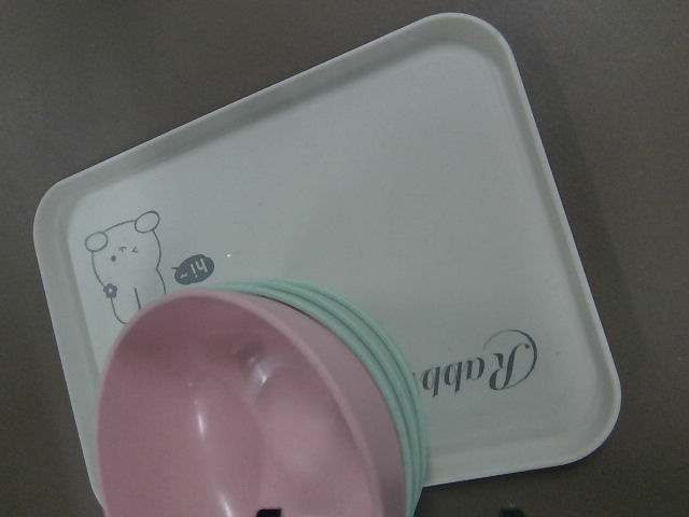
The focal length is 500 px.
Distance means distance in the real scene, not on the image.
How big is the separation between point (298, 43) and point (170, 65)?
8.4 cm

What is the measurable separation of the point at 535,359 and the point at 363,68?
0.561 ft

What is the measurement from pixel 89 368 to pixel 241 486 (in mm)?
143

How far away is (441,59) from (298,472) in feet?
0.720

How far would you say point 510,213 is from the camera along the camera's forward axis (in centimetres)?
24.2

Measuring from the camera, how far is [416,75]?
25.6 centimetres

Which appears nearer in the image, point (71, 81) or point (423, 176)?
point (423, 176)

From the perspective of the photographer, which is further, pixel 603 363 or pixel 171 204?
pixel 171 204

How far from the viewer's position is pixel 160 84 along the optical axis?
30.5cm

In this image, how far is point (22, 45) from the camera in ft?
1.117

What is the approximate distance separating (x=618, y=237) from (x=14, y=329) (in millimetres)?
378

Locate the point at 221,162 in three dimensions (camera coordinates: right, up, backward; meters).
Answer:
(-0.073, 0.055, -0.291)

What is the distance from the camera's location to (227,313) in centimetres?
23.0

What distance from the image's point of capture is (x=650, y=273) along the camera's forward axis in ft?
0.740

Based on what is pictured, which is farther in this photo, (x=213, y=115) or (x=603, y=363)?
(x=213, y=115)

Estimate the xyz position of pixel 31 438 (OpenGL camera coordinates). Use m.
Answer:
(-0.215, -0.125, -0.339)

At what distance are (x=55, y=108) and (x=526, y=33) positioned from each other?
296mm

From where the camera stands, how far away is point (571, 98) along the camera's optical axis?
0.235m

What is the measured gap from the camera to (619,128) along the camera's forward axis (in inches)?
9.02

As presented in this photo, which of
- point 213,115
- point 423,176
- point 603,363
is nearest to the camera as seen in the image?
point 603,363

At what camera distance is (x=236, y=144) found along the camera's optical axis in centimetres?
28.8

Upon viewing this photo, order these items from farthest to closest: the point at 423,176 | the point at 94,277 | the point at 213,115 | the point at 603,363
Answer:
1. the point at 94,277
2. the point at 213,115
3. the point at 423,176
4. the point at 603,363

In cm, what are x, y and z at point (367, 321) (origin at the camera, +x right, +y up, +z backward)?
(1.1, -3.4, -26.1)
